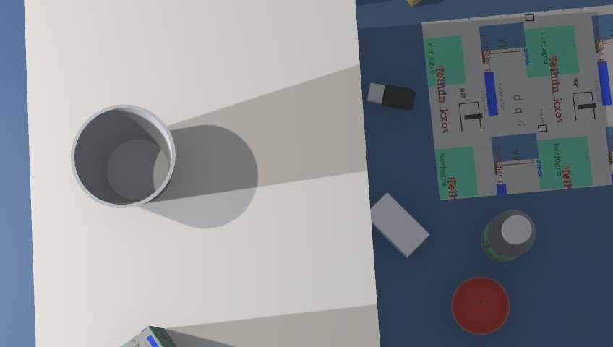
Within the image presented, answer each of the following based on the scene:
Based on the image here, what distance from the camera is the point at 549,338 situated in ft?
4.73

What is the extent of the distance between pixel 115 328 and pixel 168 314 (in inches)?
1.90

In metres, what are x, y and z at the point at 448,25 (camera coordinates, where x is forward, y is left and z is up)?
(1.498, -0.166, 0.172)

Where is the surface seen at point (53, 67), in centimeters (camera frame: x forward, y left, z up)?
(115.6, 22.7, 9.5)

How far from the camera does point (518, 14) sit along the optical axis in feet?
4.91

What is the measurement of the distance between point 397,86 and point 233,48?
1.188ft

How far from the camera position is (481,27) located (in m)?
1.50

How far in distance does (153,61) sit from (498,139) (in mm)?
486

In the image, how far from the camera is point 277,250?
3.695ft

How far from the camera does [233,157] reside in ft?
3.74

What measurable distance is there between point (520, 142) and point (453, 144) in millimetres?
77

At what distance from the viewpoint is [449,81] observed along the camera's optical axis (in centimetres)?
148.8

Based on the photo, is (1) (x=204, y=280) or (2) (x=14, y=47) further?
(2) (x=14, y=47)

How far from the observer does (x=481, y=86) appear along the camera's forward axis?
148.6 centimetres

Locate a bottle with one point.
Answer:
(508,236)

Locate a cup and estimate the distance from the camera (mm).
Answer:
[123,156], 1138 mm

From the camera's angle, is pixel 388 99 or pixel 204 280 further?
pixel 388 99

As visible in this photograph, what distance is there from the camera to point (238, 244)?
112.8cm
